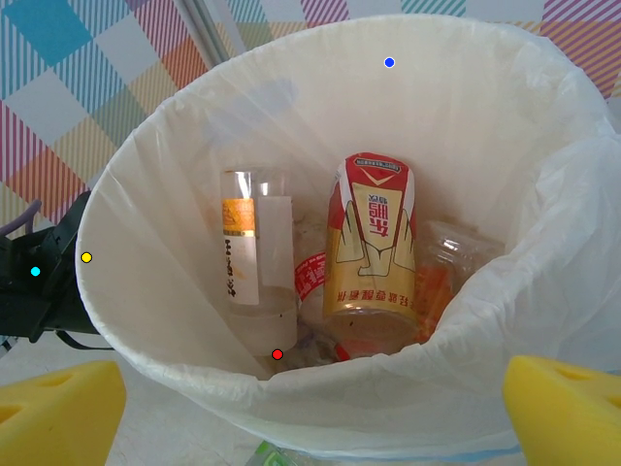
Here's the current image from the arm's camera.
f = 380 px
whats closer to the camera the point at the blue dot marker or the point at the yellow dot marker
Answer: the point at the yellow dot marker
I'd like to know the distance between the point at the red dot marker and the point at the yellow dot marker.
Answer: around 17 centimetres
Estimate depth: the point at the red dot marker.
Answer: around 31 centimetres
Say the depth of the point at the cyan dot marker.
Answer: around 30 centimetres
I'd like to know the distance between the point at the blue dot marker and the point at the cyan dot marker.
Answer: around 32 centimetres
